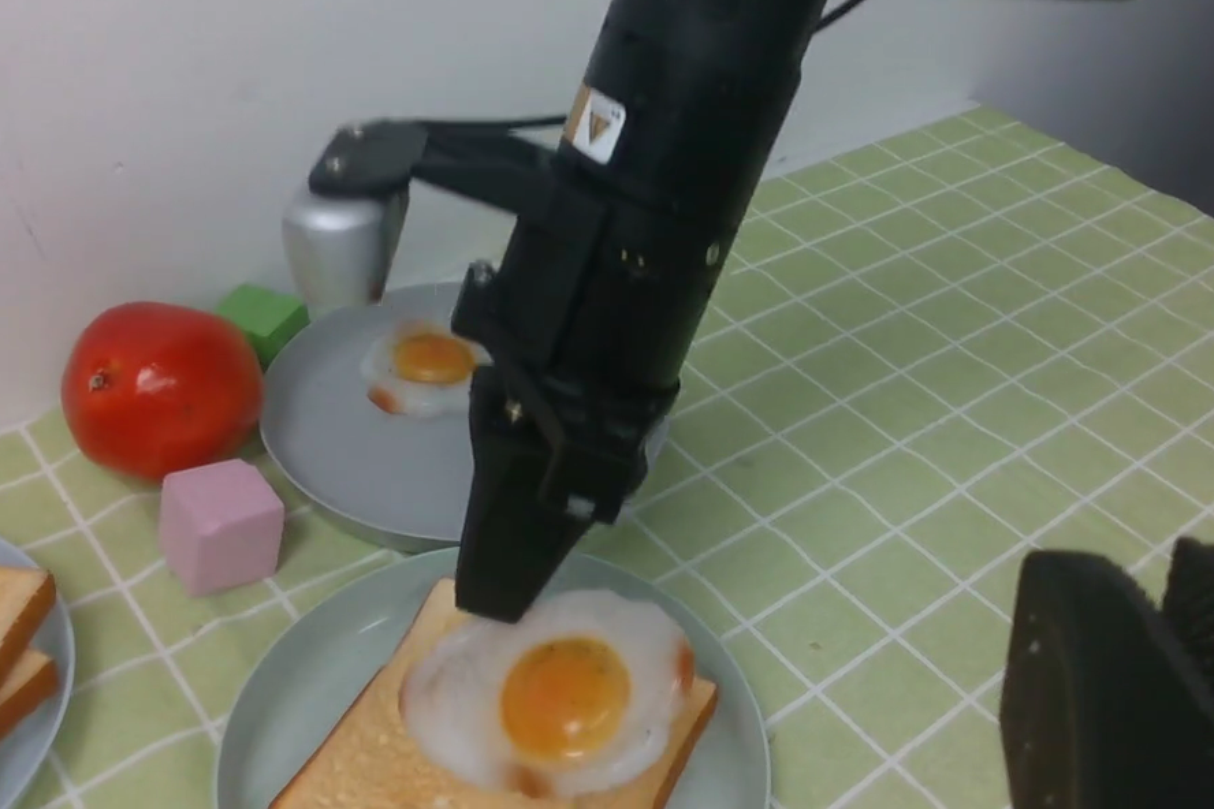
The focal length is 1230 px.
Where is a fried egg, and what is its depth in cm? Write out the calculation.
Location: (540, 701)
Opposite edges: (416, 740), (694, 659)
Size in pixels = sqrt((694 - 416)^2 + (740 - 659)^2) = 290 px
Real size: about 10.4 cm
Distance from the camera = focal length * real size / size in pixels = 1230 * 10.4 / 290 = 44.1 cm
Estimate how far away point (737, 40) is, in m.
0.321
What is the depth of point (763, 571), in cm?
56.9
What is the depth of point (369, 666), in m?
0.487
